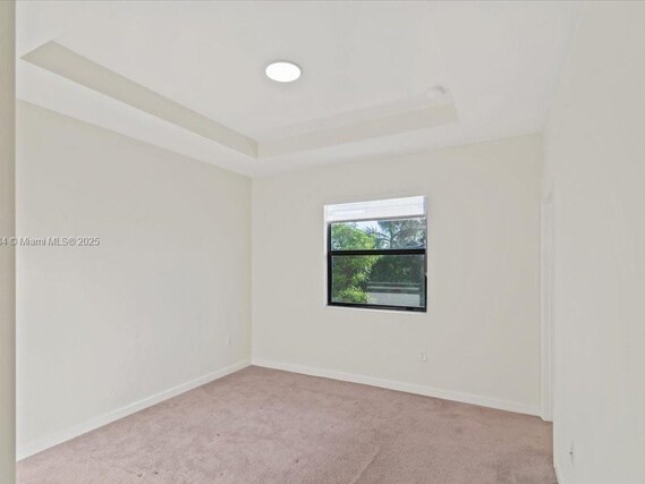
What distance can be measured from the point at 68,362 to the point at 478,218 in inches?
143

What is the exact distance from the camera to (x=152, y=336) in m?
3.52

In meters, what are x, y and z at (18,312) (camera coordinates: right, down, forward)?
(-2.05, 0.48, 2.54)

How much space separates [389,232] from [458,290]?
3.07 ft

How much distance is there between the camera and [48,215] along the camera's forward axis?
108 inches

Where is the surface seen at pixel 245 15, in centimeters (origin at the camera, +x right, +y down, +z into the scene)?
(-41, -120, 200)

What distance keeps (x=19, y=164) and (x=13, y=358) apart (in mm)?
2539

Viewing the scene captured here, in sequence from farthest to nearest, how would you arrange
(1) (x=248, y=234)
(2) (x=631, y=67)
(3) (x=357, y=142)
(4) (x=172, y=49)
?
(1) (x=248, y=234)
(3) (x=357, y=142)
(4) (x=172, y=49)
(2) (x=631, y=67)

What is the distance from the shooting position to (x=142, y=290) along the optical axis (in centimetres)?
344

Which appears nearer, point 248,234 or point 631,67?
point 631,67

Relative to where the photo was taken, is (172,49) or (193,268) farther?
(193,268)

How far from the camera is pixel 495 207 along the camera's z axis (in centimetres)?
349

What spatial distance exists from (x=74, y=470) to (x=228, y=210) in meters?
2.81

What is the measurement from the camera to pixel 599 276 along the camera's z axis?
133cm

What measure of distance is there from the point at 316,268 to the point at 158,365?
75.6 inches

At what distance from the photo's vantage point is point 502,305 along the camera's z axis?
3439mm

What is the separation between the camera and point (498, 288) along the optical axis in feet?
11.4

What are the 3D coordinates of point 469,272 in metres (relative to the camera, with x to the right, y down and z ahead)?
(1.39, 0.29, 3.59)

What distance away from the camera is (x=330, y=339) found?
4314 mm

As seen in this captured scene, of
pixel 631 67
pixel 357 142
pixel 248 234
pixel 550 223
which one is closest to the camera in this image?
pixel 631 67

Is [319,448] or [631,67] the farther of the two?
[319,448]

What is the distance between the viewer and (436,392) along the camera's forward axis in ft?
12.1

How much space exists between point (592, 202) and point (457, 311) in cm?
237
